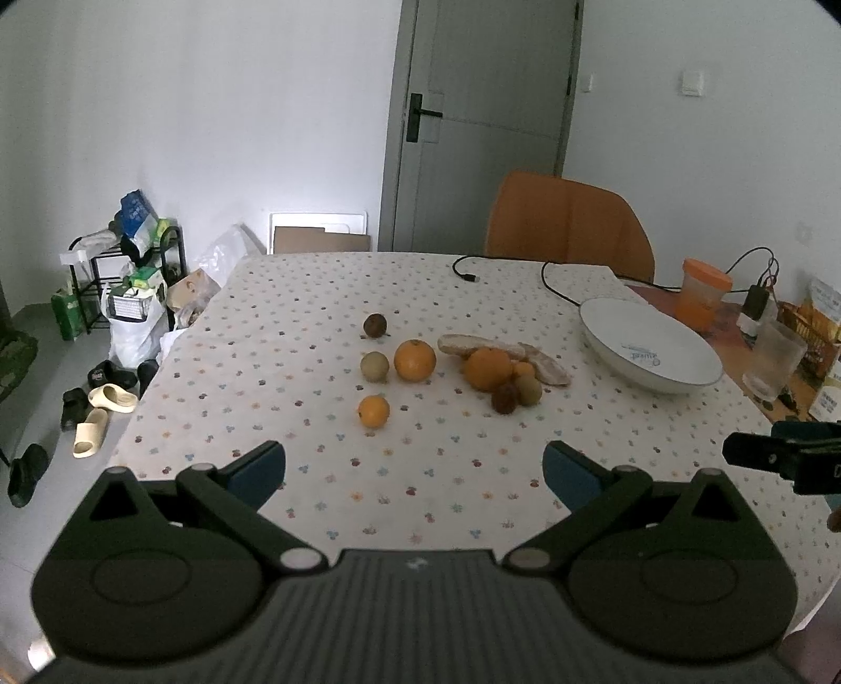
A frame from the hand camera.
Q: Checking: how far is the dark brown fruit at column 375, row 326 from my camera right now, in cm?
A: Somewhere near 40.6 cm.
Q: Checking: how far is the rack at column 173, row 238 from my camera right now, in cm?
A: Somewhere near 152.6 cm.
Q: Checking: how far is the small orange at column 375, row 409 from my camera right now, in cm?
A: Somewhere near 29.2 cm.
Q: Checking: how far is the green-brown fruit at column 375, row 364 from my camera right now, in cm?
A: Somewhere near 34.2 cm.
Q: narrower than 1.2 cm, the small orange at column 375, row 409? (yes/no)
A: no
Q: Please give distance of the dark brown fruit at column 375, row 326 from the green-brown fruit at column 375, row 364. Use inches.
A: Close to 2.9 in.
